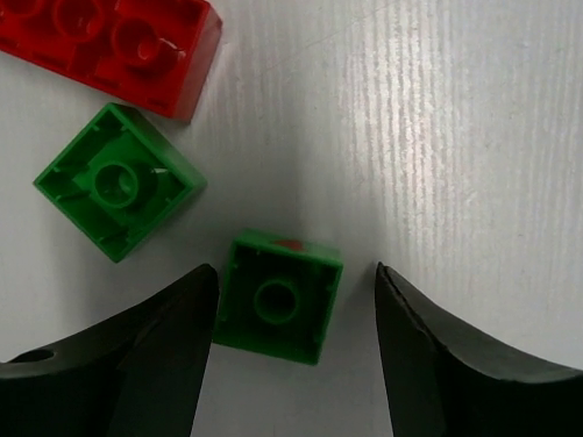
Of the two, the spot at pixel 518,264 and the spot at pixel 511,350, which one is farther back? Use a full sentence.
As for the spot at pixel 518,264 and the spot at pixel 511,350, the farther away is the spot at pixel 518,264.
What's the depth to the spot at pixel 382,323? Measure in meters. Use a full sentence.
The spot at pixel 382,323 is at a depth of 0.132 metres.
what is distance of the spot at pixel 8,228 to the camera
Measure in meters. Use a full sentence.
The spot at pixel 8,228 sits 0.153 metres from the camera.
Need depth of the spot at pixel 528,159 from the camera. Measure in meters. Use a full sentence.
The camera is separated from the spot at pixel 528,159 by 0.141 metres.
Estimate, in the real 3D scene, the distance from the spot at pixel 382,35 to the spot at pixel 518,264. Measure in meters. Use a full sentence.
The distance separating the spot at pixel 382,35 and the spot at pixel 518,264 is roughly 0.086 metres.
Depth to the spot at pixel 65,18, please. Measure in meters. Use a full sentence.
Relative to the camera, the spot at pixel 65,18 sits at a depth of 0.122 metres.
